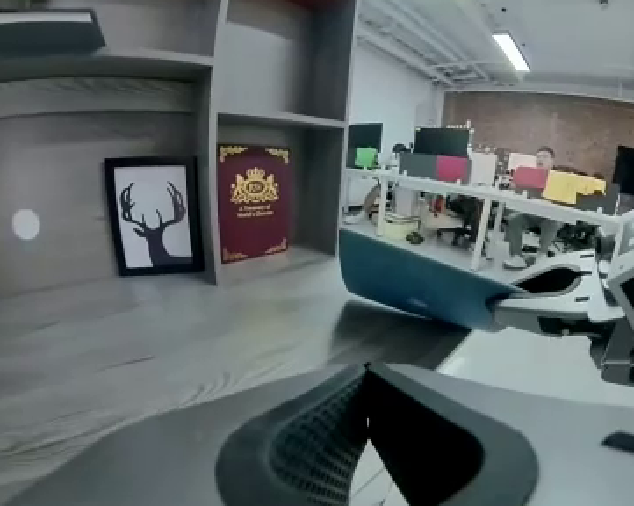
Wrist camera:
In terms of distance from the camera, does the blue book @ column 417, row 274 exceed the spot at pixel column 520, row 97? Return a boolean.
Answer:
False
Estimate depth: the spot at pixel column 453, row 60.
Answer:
Its depth is about 317.5 centimeters.
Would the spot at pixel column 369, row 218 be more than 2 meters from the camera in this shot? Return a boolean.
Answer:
True
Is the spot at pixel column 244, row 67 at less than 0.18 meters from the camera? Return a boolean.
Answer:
False
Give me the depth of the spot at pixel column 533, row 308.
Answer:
It's about 17.5 centimeters away.
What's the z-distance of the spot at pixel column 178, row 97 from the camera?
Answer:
39.3 centimeters.
